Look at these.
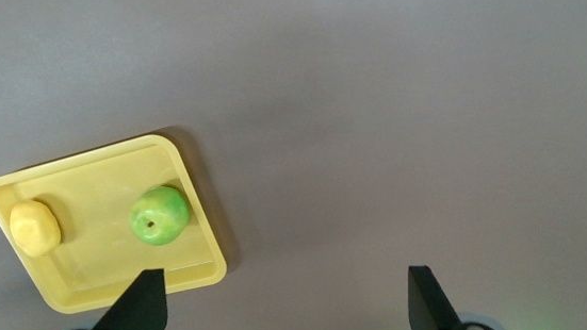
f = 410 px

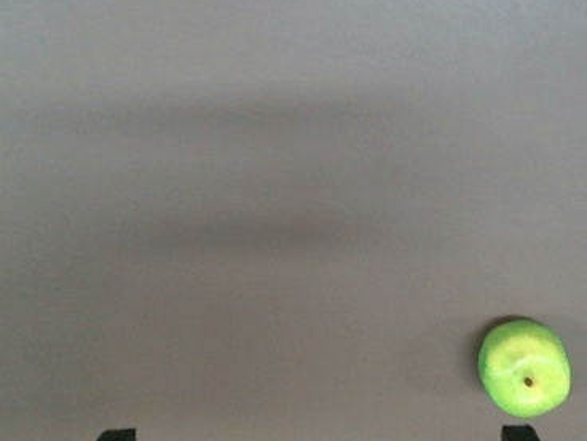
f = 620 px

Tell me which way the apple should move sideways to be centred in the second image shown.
left

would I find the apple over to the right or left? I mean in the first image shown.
left

